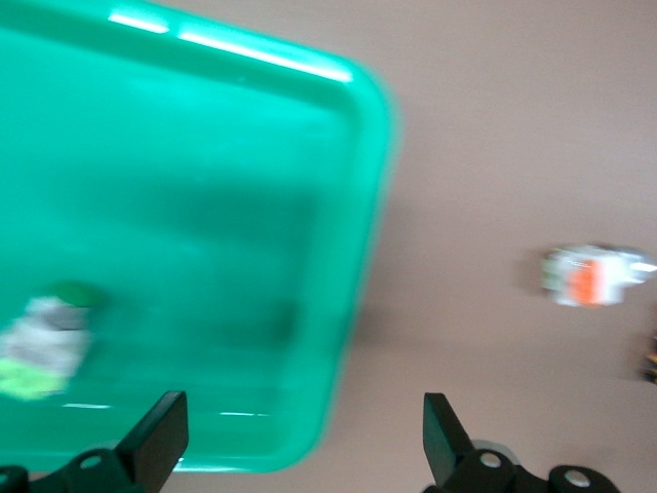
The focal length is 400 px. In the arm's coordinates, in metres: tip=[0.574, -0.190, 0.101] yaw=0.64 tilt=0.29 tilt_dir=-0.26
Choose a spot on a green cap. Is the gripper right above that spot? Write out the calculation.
Green cap: at (78, 294)
Where the gripper would land: (285, 295)
Offset right in the picture ≈ -0.126 m
Offset up in the picture ≈ 0.014 m
Picture right, in the arm's axes = (cos(yaw), sin(yaw)) = (cos(0.64), sin(0.64)) = (0.802, 0.597)
Picture up, in the arm's axes = (-sin(yaw), cos(yaw)) = (-0.597, 0.802)
Move = offset right × picture right + offset up × picture up = -0.126 × (0.802, 0.597) + 0.014 × (-0.597, 0.802) = (-0.109, -0.064) m
Goal = tip + move = (0.574, -0.190) + (-0.109, -0.064) = (0.465, -0.254) m
Distance to move = √((-0.109)² + (-0.064)²) = 0.126 m
Lined up (within 0.02 m)? 0.126 ≥ 0.02, so no
